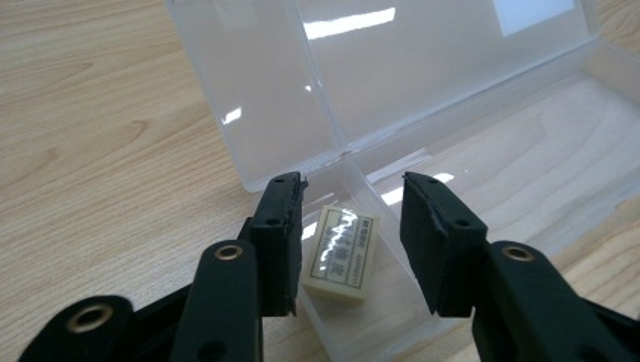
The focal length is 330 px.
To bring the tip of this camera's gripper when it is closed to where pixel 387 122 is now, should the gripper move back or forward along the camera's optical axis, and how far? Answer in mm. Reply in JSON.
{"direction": "forward", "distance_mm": 29}

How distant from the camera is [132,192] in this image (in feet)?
0.480

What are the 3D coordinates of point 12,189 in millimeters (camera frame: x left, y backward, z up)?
(138, -146, -4)

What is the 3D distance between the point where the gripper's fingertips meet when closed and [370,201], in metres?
0.028

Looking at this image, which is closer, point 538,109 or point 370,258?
point 370,258

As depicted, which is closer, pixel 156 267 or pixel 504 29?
pixel 156 267

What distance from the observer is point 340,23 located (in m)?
0.129

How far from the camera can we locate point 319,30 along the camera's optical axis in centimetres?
12.5

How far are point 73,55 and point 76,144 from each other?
3.00 inches

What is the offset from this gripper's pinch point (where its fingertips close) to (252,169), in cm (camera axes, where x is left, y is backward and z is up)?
(3.4, -0.8, 1.2)

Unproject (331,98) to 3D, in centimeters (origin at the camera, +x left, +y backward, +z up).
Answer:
(-0.4, -13.1, 3.3)

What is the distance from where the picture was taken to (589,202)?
0.480 feet

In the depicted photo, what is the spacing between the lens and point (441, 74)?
150mm

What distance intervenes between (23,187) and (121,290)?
0.074 metres

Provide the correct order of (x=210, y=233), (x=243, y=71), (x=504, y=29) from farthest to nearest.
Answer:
(x=504, y=29) → (x=210, y=233) → (x=243, y=71)

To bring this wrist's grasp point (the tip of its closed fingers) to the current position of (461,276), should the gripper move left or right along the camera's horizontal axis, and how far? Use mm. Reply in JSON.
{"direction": "right", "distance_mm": 22}

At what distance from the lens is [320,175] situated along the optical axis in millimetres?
135

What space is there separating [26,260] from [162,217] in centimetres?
5.2

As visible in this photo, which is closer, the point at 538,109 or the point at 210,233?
the point at 210,233

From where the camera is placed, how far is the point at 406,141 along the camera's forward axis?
0.152 metres

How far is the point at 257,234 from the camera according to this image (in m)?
0.072

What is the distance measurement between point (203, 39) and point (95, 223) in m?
0.091

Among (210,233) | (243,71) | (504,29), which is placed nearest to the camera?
(243,71)

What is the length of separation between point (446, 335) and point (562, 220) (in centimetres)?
7.6

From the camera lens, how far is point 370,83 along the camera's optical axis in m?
0.137

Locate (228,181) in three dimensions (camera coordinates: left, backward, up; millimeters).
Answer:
(42, -150, 0)

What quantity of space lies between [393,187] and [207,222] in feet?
0.272
